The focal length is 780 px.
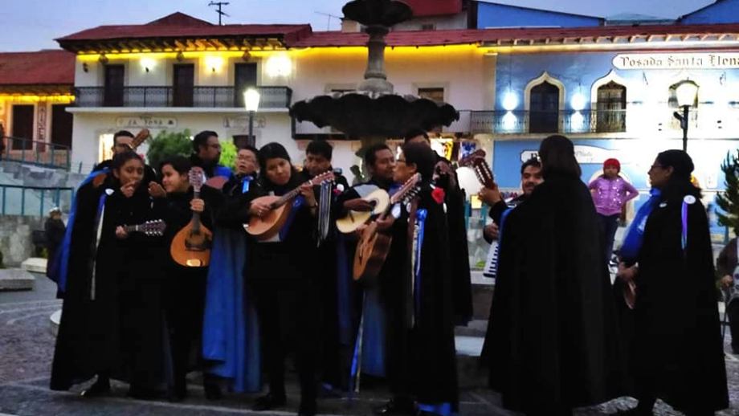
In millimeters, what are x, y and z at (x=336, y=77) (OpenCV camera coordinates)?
(-1566, -6134, 36812)

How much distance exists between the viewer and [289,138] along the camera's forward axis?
122 feet

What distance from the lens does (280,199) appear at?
17.9 ft

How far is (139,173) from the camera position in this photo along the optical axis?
19.8 feet

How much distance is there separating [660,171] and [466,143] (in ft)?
95.7

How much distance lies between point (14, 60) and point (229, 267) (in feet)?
144

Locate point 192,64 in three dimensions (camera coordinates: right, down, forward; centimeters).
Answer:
(-876, -709, 3875)

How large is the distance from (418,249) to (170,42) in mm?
34856

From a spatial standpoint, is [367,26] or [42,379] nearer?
[42,379]

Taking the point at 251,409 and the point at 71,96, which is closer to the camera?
the point at 251,409

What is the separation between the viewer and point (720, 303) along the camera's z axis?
14.2 meters

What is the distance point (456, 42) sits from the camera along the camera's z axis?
3488 cm

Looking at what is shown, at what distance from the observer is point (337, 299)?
5.88 meters

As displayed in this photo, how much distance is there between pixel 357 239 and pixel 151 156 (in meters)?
24.3

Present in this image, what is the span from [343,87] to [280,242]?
31.6m

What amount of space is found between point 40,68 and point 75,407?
41.8 meters

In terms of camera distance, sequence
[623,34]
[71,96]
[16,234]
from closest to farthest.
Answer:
[16,234], [623,34], [71,96]

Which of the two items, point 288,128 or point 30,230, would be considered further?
point 288,128

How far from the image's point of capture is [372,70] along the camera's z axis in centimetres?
1083

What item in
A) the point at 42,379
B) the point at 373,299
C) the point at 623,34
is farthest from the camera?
the point at 623,34

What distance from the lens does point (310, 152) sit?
636 cm

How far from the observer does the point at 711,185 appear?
3275 cm

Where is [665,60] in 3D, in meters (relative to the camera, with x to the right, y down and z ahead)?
(12.65, -6.30, 33.47)
